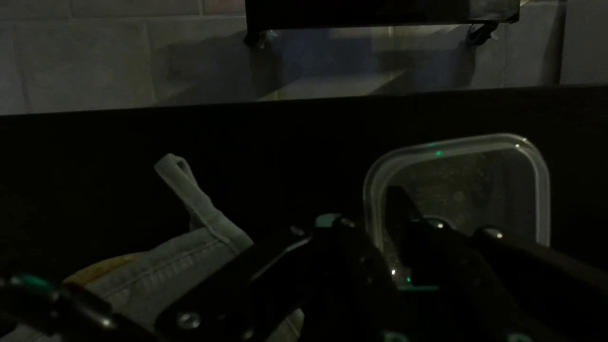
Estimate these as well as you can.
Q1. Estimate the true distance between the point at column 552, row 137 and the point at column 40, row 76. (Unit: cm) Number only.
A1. 94

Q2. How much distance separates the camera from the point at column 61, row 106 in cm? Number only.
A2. 79

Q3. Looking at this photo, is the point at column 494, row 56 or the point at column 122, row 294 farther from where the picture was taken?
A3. point at column 494, row 56

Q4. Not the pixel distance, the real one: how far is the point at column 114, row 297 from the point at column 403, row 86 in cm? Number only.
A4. 77

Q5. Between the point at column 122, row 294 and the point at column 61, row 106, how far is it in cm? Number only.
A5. 79

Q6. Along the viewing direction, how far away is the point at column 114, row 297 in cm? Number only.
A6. 17

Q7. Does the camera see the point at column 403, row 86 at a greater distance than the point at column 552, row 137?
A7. Yes

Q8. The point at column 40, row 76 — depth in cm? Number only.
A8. 77

